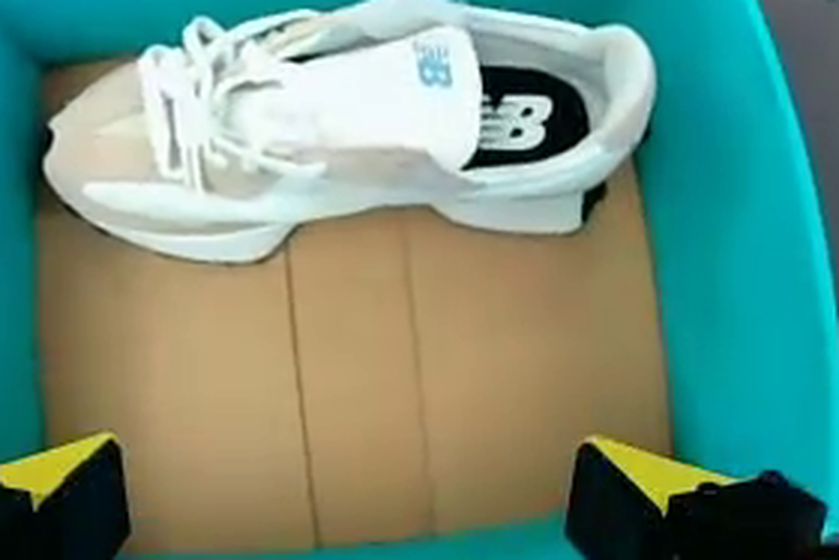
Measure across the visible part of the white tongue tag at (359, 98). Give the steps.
Actual size ≈ 10.0 cm
Edge pixels: (235, 98), (480, 98)
Apparent size = 480 - 235 = 245 px
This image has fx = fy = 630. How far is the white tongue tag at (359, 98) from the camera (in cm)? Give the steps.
Depth = focal length · actual size / apparent size = 630 · 10.0 / 245 = 25.7 cm
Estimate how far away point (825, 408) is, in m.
0.197
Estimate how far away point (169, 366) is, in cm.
31.6
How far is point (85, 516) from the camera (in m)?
0.093
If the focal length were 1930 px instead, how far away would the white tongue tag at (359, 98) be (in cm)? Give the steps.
Depth = focal length · actual size / apparent size = 1930 · 10.0 / 245 = 78.8 cm
